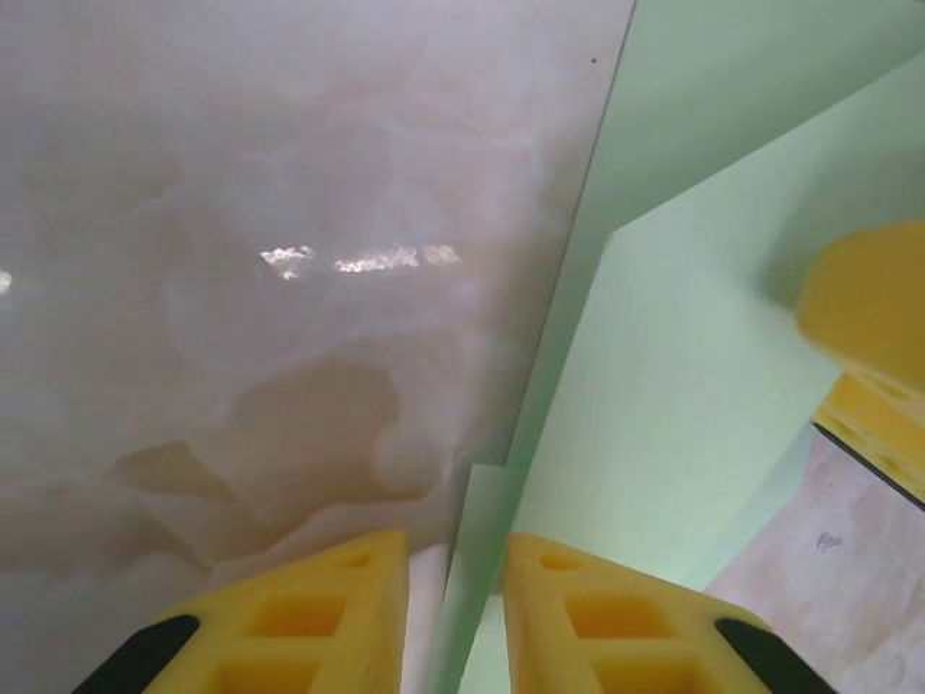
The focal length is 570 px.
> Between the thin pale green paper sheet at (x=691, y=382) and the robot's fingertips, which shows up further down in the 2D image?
In the 2D image, the robot's fingertips appear further down.
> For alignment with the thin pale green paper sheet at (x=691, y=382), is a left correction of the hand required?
no
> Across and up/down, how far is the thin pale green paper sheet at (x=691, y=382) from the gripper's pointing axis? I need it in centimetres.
Move 3.9 centimetres right and 2.5 centimetres up.
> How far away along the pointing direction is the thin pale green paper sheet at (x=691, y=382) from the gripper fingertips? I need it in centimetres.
Around 1.5 centimetres forward.
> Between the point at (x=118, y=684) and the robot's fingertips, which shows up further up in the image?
The robot's fingertips are further up in the image.
